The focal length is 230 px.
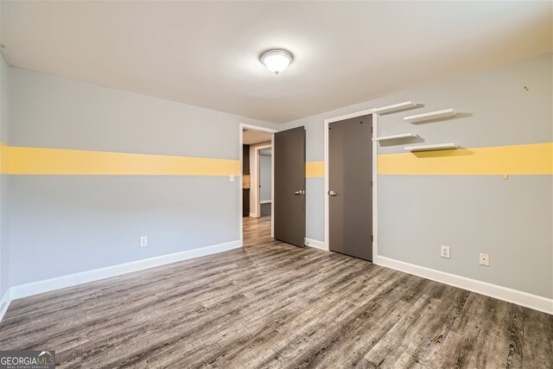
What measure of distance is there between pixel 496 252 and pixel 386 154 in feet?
5.16

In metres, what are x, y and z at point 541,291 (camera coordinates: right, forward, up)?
(2.46, 2.10, -1.00)

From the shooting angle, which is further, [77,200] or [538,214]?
[77,200]

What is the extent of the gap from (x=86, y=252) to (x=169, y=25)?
2.65 meters

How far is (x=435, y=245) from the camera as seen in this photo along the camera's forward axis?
274cm

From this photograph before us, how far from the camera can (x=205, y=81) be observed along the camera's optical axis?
2.66 m

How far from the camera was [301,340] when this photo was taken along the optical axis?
5.64 feet

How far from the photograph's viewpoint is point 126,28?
5.72ft

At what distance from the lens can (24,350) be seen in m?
1.60

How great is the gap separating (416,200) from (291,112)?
2.36 metres

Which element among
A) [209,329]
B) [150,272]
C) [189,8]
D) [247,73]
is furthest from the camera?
[150,272]

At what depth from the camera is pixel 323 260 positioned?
3414 mm

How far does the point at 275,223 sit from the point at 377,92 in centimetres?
296

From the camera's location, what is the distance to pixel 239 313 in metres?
2.06

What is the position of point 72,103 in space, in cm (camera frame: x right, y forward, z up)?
(-234, 259, 93)

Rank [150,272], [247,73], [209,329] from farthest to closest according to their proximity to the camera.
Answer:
[150,272], [247,73], [209,329]

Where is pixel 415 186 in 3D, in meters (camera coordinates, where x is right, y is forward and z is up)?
(1.77, 2.89, -0.02)

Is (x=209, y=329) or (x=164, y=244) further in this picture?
(x=164, y=244)

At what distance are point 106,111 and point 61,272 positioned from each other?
194 cm

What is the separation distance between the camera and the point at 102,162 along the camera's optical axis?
2.77 meters

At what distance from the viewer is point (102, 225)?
9.10 feet

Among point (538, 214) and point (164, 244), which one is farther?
point (164, 244)

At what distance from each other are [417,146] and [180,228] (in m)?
3.40
